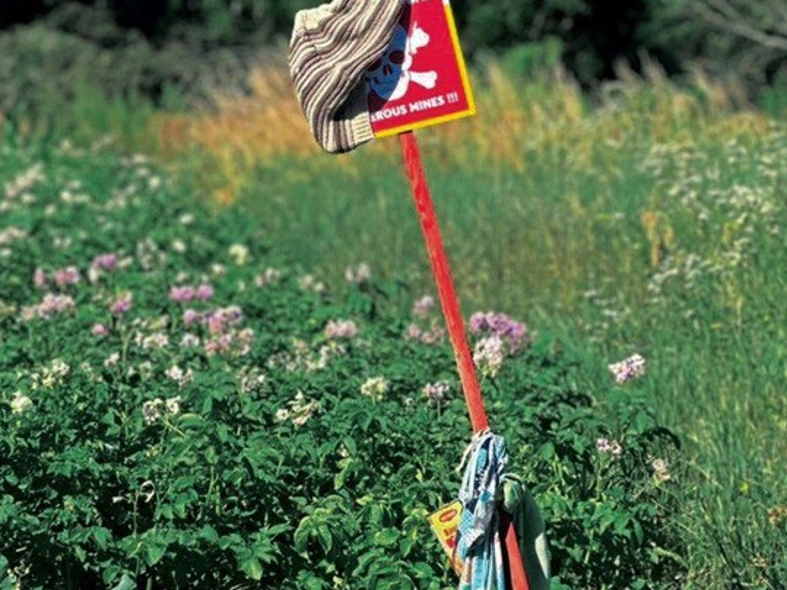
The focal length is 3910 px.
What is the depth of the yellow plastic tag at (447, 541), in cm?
997.7
